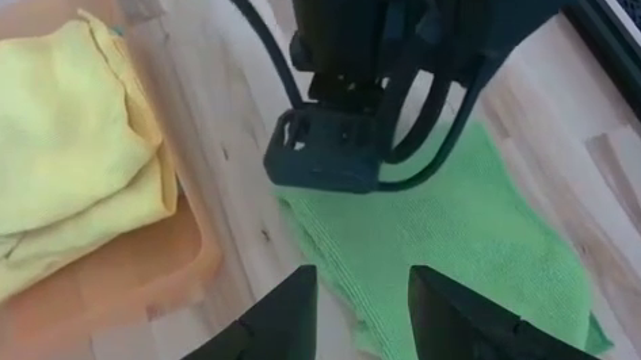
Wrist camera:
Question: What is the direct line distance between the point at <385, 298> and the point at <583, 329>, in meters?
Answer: Somewhere around 0.134 meters.

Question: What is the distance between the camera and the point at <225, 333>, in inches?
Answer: The depth is 2.7 inches.

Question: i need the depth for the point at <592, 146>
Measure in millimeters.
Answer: About 335 millimeters.

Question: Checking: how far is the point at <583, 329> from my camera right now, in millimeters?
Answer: Roughly 290 millimeters.

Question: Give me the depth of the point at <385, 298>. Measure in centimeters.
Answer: 30.8 centimeters from the camera.

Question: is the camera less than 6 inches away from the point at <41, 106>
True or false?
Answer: false

